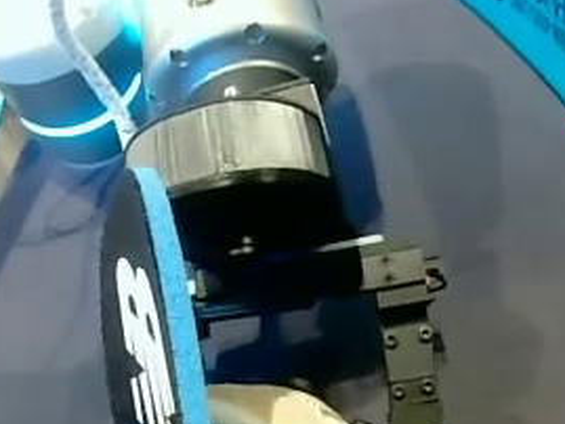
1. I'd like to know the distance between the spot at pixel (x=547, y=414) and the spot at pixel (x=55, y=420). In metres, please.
The distance is about 0.306m.
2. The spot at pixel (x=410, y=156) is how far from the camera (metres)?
That's 0.308m.
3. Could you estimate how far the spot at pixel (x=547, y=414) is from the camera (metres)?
Estimated at 0.170m.
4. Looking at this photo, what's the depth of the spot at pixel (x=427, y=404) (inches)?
Roughly 5.9in from the viewpoint.
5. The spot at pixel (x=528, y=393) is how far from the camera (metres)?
About 0.180m.
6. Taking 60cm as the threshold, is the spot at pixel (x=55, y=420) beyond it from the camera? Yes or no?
No
